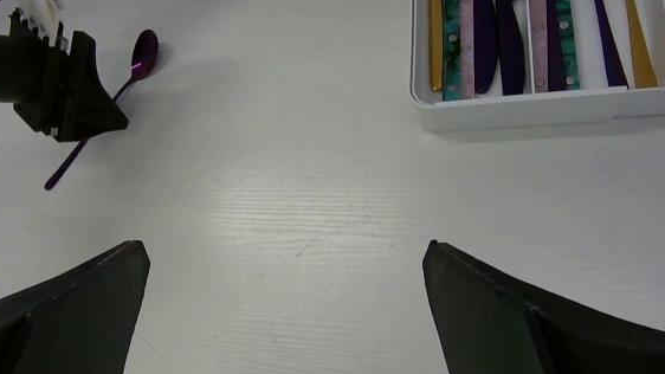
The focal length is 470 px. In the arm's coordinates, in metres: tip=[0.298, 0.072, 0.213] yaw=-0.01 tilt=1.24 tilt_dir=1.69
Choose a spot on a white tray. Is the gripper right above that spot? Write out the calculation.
White tray: pixel (595, 104)
Where the gripper would land: (393, 313)
Offset right in the image ≈ 0.148 m
Offset up in the image ≈ 0.123 m
Image right, in the arm's axes = (cos(yaw), sin(yaw)) = (cos(-0.01), sin(-0.01)) = (1.000, -0.010)
Image up, in the arm's axes = (-sin(yaw), cos(yaw)) = (0.010, 1.000)
Move = offset right × image right + offset up × image up = 0.148 × (1.000, -0.010) + 0.123 × (0.010, 1.000) = (0.149, 0.122) m
Goal = tip + move = (0.298, 0.072) + (0.149, 0.122) = (0.447, 0.194) m
Distance to move = √(0.149² + 0.122²) = 0.193 m
Lined up (within 0.02 m)? 0.193 ≥ 0.02, so no
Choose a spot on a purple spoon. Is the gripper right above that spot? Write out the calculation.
Purple spoon: pixel (148, 45)
Where the gripper would land: (393, 313)
Offset right in the image ≈ -0.232 m
Offset up in the image ≈ 0.287 m
Image right, in the arm's axes = (cos(yaw), sin(yaw)) = (cos(-0.01), sin(-0.01)) = (1.000, -0.010)
Image up, in the arm's axes = (-sin(yaw), cos(yaw)) = (0.010, 1.000)
Move = offset right × image right + offset up × image up = -0.232 × (1.000, -0.010) + 0.287 × (0.010, 1.000) = (-0.229, 0.289) m
Goal = tip + move = (0.298, 0.072) + (-0.229, 0.289) = (0.069, 0.361) m
Distance to move = √((-0.229)² + 0.289²) = 0.369 m
Lined up (within 0.02 m)? 0.369 ≥ 0.02, so no
